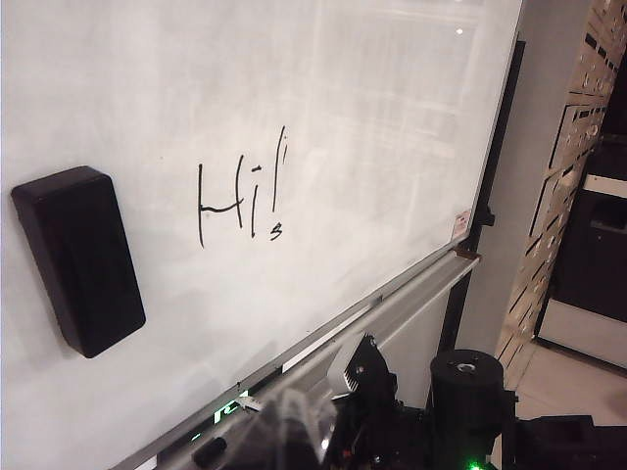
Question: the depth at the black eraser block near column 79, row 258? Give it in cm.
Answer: About 27.9 cm.

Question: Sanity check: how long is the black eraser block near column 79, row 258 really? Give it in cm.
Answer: 12.7 cm end to end.

